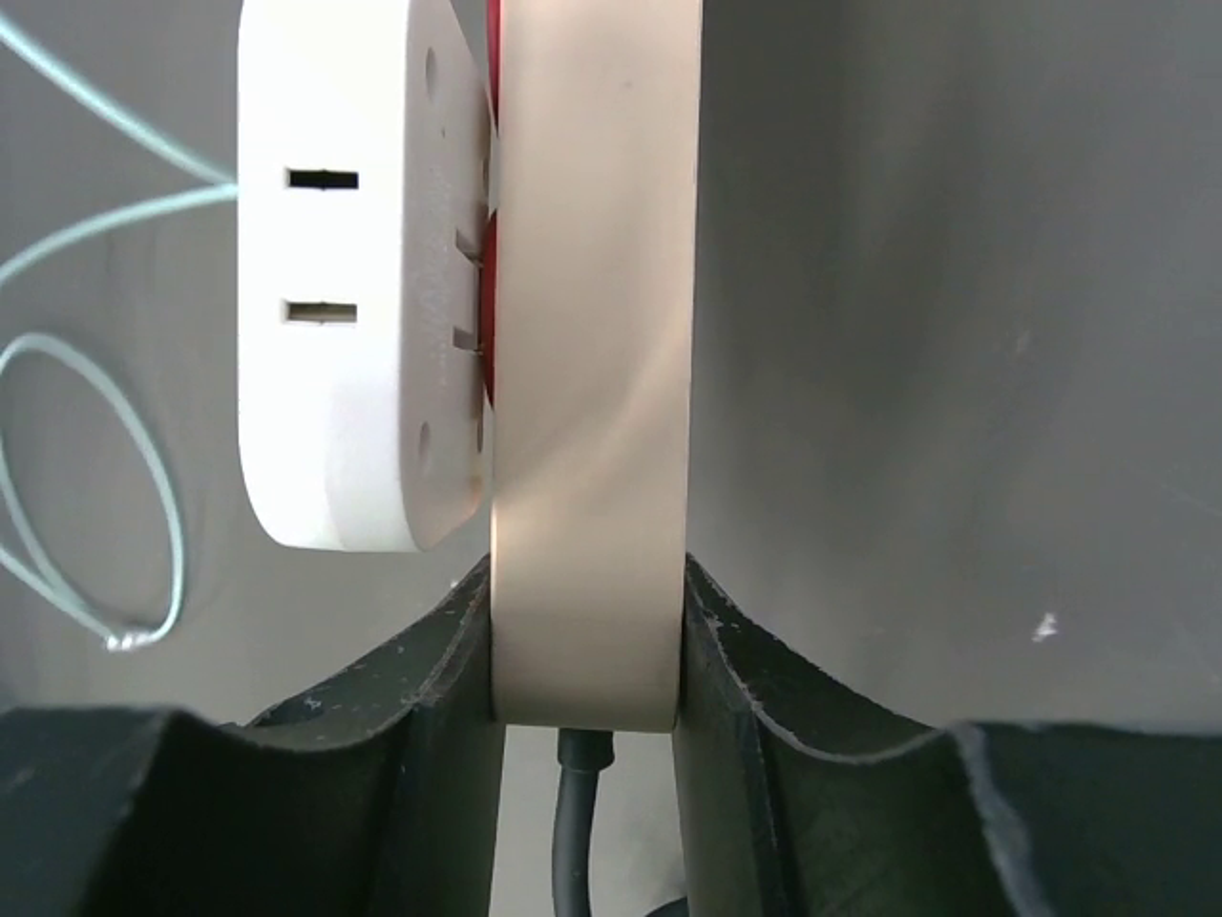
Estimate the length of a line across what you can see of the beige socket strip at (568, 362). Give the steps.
Actual size ≈ 2.7 cm
Edges: (496, 361), (689, 366)
Size in the image = √((689 − 496)² + (366 − 361)²) = 193 px
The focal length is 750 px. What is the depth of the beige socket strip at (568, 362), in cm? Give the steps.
Distance from the camera = focal length × actual size ÷ size in the image = 750 × 2.7 ÷ 193 = 10.5 cm
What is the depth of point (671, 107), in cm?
10.1
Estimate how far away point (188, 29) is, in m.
0.235
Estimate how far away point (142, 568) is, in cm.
31.1
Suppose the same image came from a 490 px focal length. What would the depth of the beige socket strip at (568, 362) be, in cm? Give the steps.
Distance from the camera = focal length × actual size ÷ size in the image = 490 × 2.7 ÷ 193 = 6.9 cm
